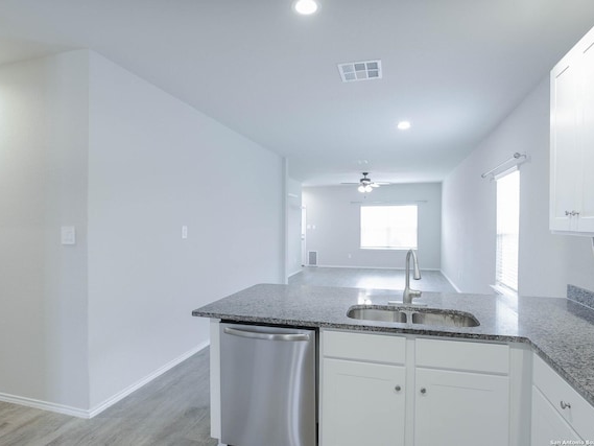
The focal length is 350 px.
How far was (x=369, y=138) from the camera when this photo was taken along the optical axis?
15.2 feet

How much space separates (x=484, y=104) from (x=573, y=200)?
201cm

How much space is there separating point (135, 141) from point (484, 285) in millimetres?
4505

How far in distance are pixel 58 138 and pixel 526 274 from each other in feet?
13.0

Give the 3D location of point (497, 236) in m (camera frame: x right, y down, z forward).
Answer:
(2.41, 0.16, 4.09)

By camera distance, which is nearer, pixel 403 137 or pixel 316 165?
pixel 403 137

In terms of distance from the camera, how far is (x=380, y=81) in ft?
9.20

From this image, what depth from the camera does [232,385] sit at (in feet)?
6.32

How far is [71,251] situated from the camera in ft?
7.99

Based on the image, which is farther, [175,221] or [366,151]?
[366,151]

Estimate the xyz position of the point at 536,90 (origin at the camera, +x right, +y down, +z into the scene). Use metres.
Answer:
(1.98, -1.10, 2.81)

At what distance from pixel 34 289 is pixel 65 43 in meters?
1.72

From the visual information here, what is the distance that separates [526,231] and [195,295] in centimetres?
324

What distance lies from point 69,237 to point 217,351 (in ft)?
4.48

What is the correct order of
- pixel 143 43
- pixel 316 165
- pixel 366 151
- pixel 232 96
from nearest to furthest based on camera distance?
pixel 143 43 < pixel 232 96 < pixel 366 151 < pixel 316 165

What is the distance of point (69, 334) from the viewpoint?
2.45 meters

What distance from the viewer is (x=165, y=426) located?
234 centimetres

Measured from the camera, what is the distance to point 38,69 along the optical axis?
2.53 m

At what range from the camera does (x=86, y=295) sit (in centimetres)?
241

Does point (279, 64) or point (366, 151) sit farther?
point (366, 151)

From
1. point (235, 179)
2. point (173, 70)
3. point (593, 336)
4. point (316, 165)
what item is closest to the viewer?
point (593, 336)

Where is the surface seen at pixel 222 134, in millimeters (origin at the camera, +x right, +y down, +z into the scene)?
(-891, -1072, 4201)

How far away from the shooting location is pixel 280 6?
1.86 metres
